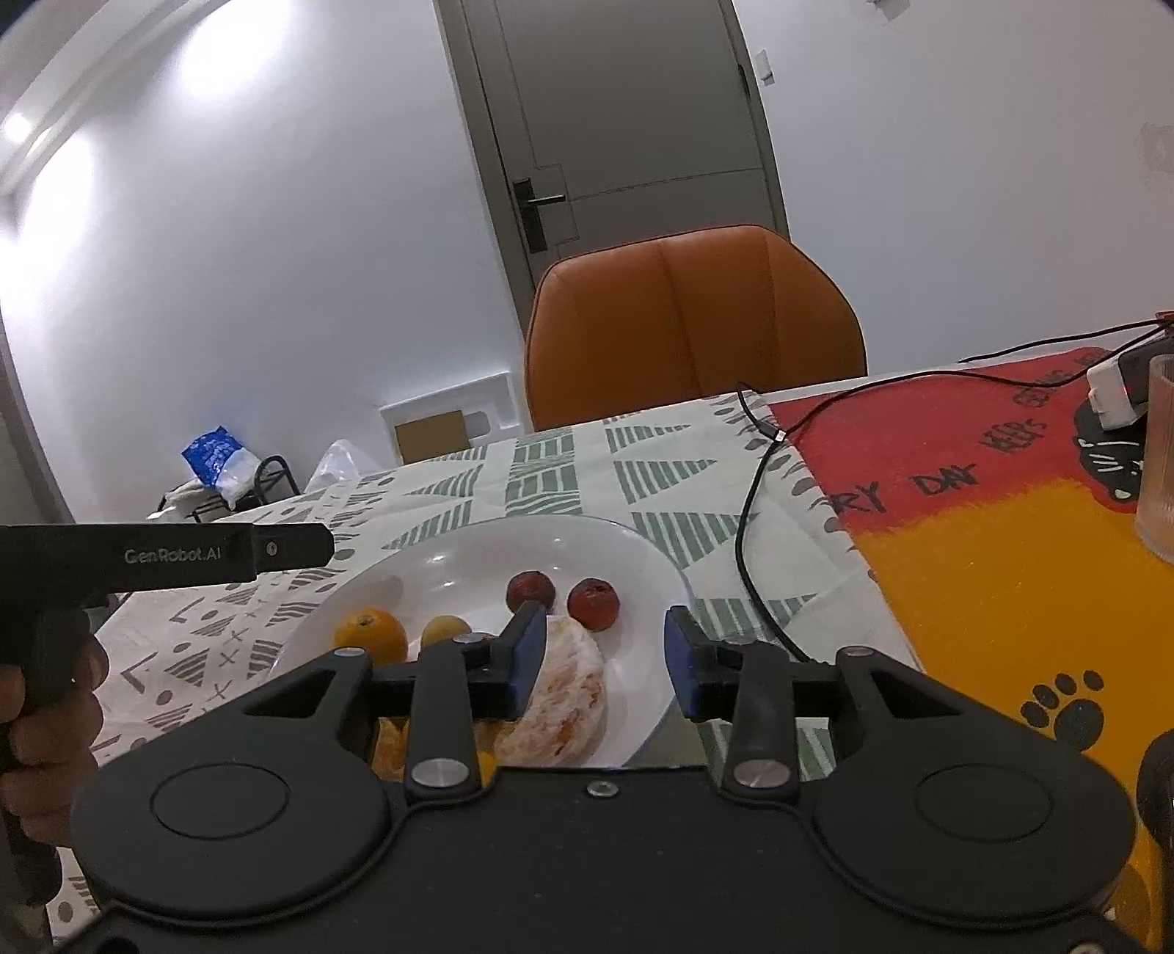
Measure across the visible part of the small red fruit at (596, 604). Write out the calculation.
Physical size: about 2.6 cm
Endpoints: (574, 587), (615, 619)
Apparent size = sqrt((615 - 574)^2 + (619 - 587)^2) = 52 px
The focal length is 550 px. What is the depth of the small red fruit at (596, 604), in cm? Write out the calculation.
Depth = focal length * physical size / apparent size = 550 * 2.6 / 52 = 27.5 cm
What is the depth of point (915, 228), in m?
0.892
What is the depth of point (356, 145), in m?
1.400
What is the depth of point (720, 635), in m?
0.249
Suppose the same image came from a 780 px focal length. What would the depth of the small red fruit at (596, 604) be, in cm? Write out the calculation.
Depth = focal length * physical size / apparent size = 780 * 2.6 / 52 = 39.0 cm
